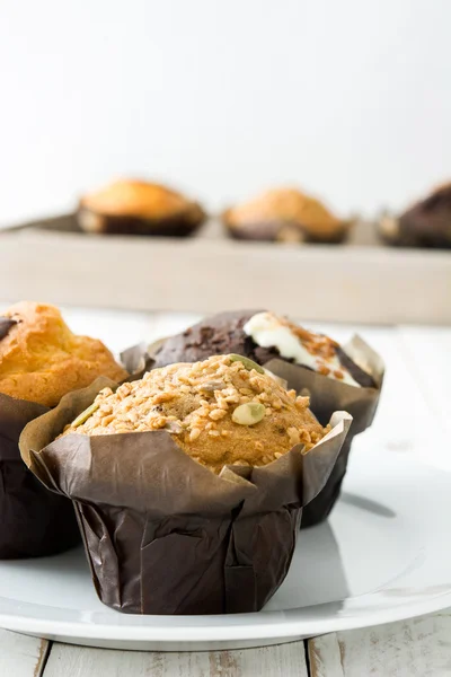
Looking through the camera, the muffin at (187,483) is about 422 mm away.
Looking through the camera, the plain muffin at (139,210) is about 877 mm away.
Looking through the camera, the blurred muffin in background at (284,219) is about 873 mm away.
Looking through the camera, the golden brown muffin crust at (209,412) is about 437 mm away.
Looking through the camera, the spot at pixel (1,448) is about 470 mm away.
